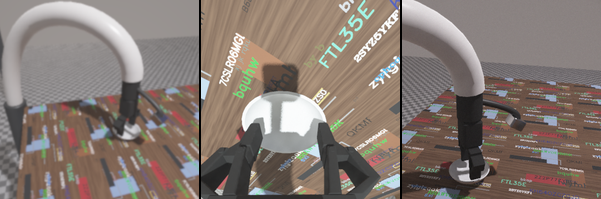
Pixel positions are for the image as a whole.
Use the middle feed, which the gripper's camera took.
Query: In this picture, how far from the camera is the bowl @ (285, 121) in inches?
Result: 6.0 inches
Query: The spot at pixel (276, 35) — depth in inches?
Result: 4.2 inches
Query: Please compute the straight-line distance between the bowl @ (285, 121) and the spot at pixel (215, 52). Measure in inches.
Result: 4.1 inches
